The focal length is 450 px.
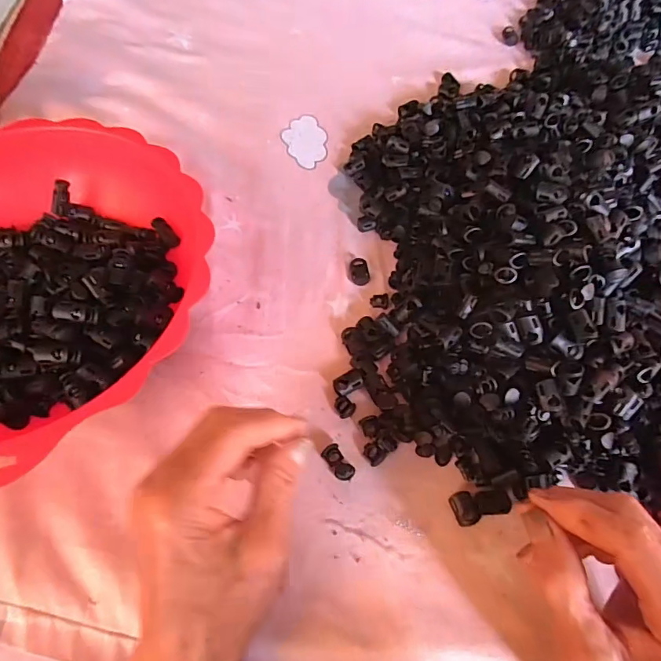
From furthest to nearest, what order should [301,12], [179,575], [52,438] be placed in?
[301,12] → [52,438] → [179,575]

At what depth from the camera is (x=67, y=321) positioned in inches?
11.19

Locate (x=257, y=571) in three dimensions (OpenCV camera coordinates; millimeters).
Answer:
(-32, 106, 199)

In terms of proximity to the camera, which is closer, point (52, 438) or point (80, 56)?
point (52, 438)

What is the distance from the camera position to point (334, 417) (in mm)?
308

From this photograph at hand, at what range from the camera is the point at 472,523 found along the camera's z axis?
0.894 feet

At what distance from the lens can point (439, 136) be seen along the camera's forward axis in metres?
0.387

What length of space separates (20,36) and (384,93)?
407 mm

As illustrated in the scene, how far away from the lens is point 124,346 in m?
0.286

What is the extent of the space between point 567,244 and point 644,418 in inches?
4.75

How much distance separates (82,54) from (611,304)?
1.790ft

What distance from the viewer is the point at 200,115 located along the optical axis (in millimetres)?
437

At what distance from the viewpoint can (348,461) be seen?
293 mm

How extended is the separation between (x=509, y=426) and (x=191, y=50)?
489 millimetres

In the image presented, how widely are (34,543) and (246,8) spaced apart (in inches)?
22.27

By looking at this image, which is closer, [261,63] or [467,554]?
[467,554]

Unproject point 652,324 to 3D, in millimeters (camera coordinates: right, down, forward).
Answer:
(213, -4, 298)

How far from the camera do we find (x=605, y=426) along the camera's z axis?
0.901 ft

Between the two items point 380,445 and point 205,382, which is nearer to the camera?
point 380,445

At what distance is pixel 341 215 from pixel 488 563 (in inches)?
10.95

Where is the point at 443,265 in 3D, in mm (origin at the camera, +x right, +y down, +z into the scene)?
(80, -46, 318)

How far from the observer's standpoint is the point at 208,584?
187mm

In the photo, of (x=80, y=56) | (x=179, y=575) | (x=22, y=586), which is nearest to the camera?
(x=179, y=575)
